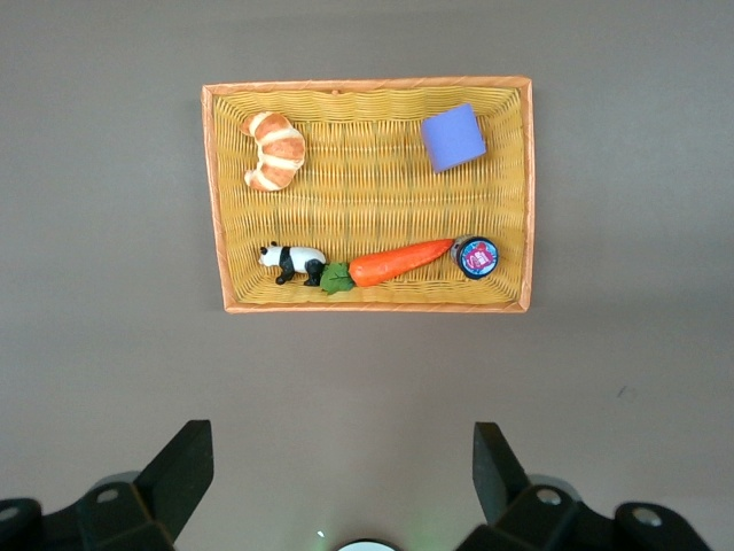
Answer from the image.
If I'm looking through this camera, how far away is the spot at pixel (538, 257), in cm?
~61.4 centimeters
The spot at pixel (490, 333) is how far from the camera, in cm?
~63.6 centimeters
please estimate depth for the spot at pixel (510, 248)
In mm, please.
~574 millimeters
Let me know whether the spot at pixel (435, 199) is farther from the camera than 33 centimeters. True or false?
True
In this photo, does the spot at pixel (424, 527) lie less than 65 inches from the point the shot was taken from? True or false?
True
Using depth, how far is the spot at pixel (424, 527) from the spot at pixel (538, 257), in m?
~0.455 meters
